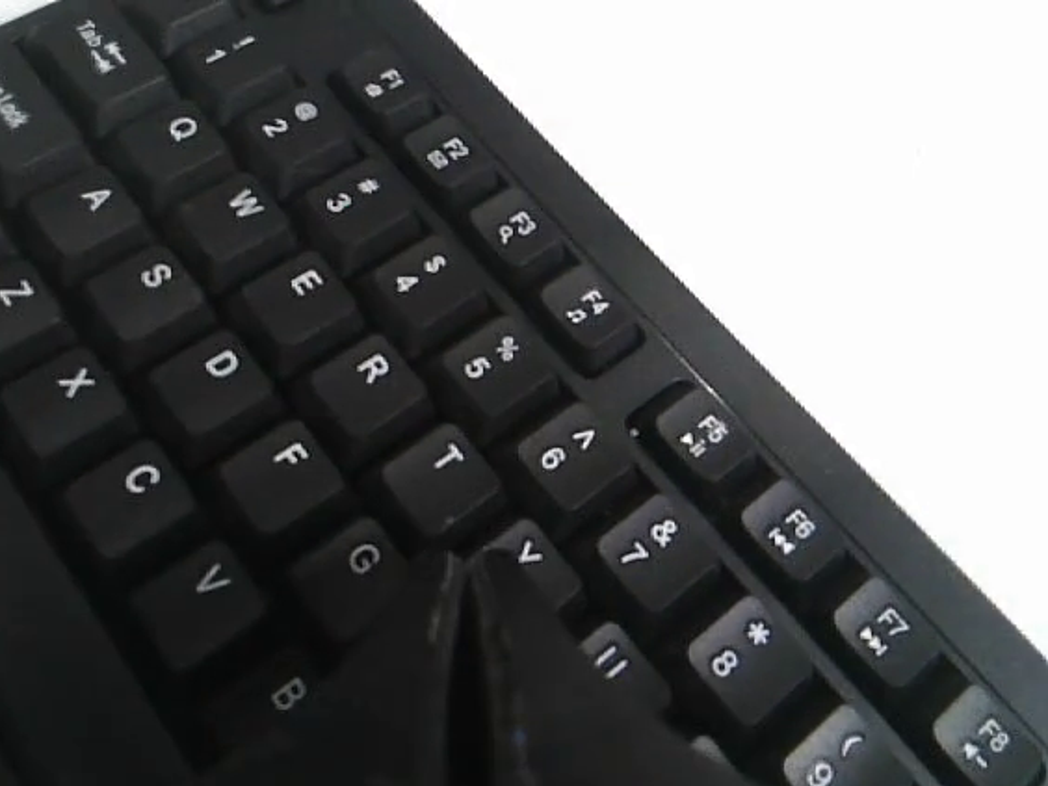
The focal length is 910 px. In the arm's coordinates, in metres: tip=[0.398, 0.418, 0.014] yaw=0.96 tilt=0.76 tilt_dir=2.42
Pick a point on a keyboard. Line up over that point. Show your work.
Keyboard: pixel (249, 316)
Where the gripper would land: (458, 671)
Error right in the picture ≈ -0.033 m
Error up in the picture ≈ 0.054 m
Picture right, in the arm's axes = (cos(yaw), sin(yaw)) = (cos(0.96), sin(0.96)) = (0.574, 0.819)
Picture up, in the arm's axes = (-sin(yaw), cos(yaw)) = (-0.819, 0.574)
Move = error right * picture right + error up * picture up = -0.033 * (0.574, 0.819) + 0.054 * (-0.819, 0.574) = (-0.063, 0.004) m
Goal = tip + move = (0.398, 0.418) + (-0.063, 0.004) = (0.335, 0.422) m
Distance to move = sqrt((-0.063)^2 + 0.004^2) = 0.063 m
Already lined up (within 0.02 m)? 0.063 >= 0.02, so no
